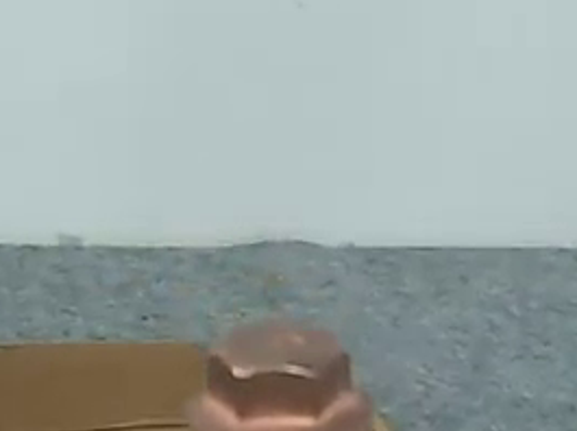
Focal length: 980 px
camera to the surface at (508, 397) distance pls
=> 41.1 centimeters
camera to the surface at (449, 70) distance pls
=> 54.0 centimeters
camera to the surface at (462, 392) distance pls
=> 40.7 centimeters
